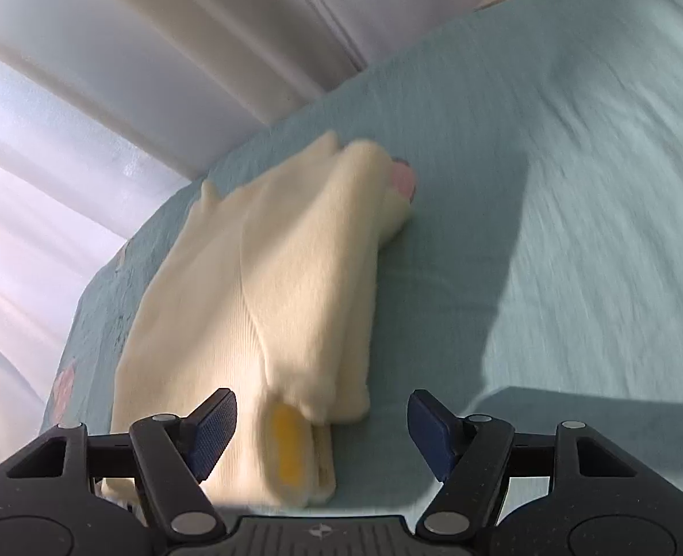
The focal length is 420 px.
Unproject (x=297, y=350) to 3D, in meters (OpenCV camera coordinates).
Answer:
(-0.017, 0.029, 0.170)

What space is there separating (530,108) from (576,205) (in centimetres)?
7.9

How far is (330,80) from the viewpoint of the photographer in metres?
0.46

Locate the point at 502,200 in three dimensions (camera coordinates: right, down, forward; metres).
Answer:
(0.078, -0.038, 0.198)

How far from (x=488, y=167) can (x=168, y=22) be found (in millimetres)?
363

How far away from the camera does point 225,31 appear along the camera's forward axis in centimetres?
38.5

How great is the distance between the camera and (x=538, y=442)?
8.4 cm

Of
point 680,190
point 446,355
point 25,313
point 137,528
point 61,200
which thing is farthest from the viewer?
point 25,313

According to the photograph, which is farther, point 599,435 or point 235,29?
point 235,29

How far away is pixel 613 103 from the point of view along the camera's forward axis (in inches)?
6.66

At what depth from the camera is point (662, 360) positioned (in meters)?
0.11

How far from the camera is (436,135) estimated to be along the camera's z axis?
10.14 inches

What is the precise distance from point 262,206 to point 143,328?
12.8 cm

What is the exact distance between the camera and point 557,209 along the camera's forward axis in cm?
17.2

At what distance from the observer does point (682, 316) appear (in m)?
0.11

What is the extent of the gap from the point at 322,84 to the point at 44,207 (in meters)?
0.53

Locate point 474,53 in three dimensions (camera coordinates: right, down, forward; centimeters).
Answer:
(10.0, -16.8, 28.0)

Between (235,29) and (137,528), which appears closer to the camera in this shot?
(137,528)

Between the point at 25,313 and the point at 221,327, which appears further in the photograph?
the point at 25,313

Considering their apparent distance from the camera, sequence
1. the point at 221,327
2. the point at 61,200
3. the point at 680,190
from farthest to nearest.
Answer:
1. the point at 61,200
2. the point at 221,327
3. the point at 680,190

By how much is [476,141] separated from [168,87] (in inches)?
15.49

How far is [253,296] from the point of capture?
20.8 cm

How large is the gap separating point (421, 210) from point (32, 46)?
0.51 m
